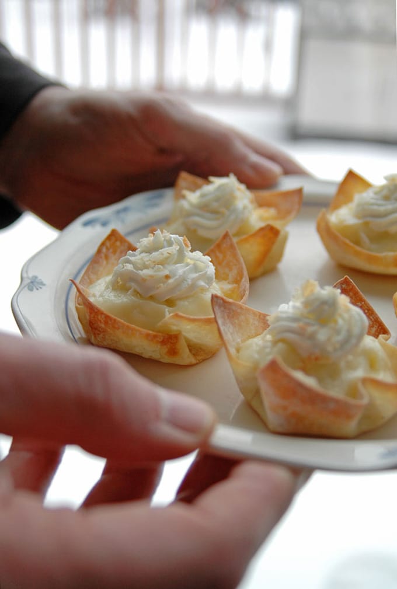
**Based on this photo, what's the distance between the pastry cup filled with cream at (158, 296) and pixel (198, 133)?**
Around 0.145 metres

**What distance is the pastry cup filled with cream at (158, 296) from the camera at?**
Around 0.329 metres

**Assess if the mini tart at (174, 326) is at a larger distance from the camera than pixel (383, 455). (yes/no)**
Yes

**Estimate how far from the lens the whipped cream swirl at (163, 268) is.**
Around 0.330 metres

**At what distance from the camera does pixel (168, 414) appear?**
Around 0.265 metres

**which is nearer, pixel (236, 215) or pixel (198, 133)**
Pixel (236, 215)

